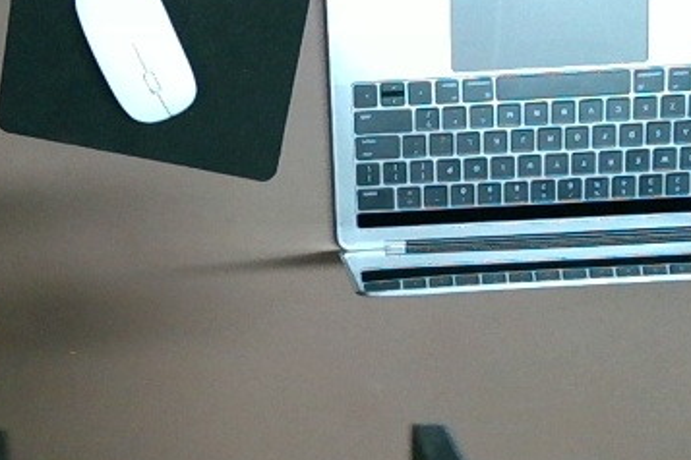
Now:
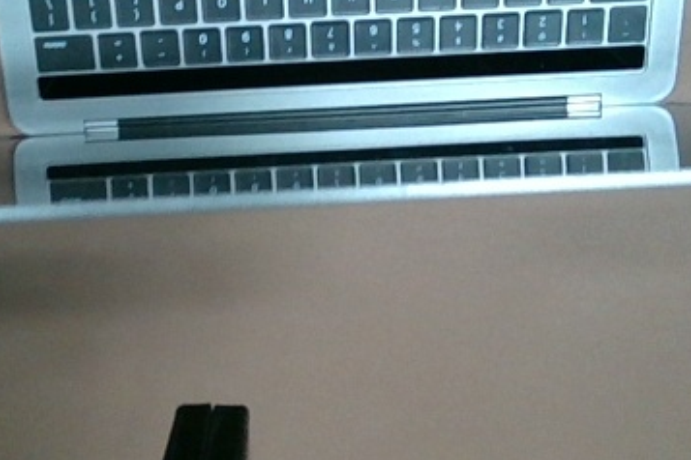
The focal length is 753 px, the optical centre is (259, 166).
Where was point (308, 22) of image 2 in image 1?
[529, 180]
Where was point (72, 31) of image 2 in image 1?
[381, 186]
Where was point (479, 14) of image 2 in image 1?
[636, 175]
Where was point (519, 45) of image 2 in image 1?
[663, 194]
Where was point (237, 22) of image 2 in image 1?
[485, 180]
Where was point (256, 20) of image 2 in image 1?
[497, 179]
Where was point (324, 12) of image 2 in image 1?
[539, 174]
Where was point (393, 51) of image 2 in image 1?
[583, 198]
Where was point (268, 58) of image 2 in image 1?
[503, 203]
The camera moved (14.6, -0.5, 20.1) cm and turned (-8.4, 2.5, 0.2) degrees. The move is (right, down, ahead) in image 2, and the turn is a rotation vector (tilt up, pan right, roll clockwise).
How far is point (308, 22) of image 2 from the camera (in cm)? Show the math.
Match in image 1: (529, 180)
Lens distortion: small
With the camera's turn undone = (529, 180) rotated by (8.4, -2.5, -0.2) degrees = (494, 69)
Shift in x = 494 - 308 = 186 px
Pixels from centre = 494 - 259 = 235 px
Depth = (focal length × move right - pixels from centre × move ahead) / shift = (753 × 14.6 - 235 × 20.1) / 186 = (10993.8 - 4723.5) / 186 = 6270.3 / 186 = 33.7 cm
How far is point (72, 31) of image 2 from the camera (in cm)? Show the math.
Match in image 1: (381, 186)
Lens distortion: small
With the camera's turn undone = (381, 186) rotated by (8.4, -2.5, -0.2) degrees = (348, 75)
Shift in x = 348 - 72 = 276 px
Pixels from centre = 348 - 259 = 89 px
Depth = (focal length × move right - pixels from centre × move ahead) / shift = (753 × 14.6 - 89 × 20.1) / 276 = (10993.8 - 1788.9) / 276 = 9204.9 / 276 = 33.4 cm
